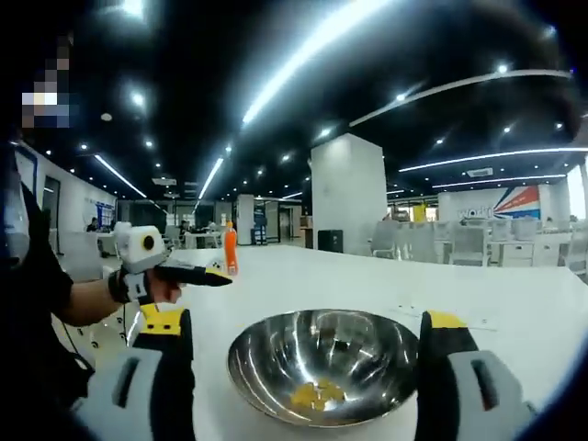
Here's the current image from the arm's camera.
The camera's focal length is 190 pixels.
Between point <462, 290> and the stainless steel bowl located at <322, 367>, the one closer to the camera is the stainless steel bowl located at <322, 367>.
Between point <415, 149> and point <374, 292>, the one closer to the camera is point <374, 292>.
Between point <387, 116> and the black ceiling located at <276, 138>, the one closer to the camera is point <387, 116>.
Between point <236, 310> and point <192, 137>, the one closer to the camera is point <236, 310>.
Relative to the camera, point <277, 322> sits at a depth of 238 mm.
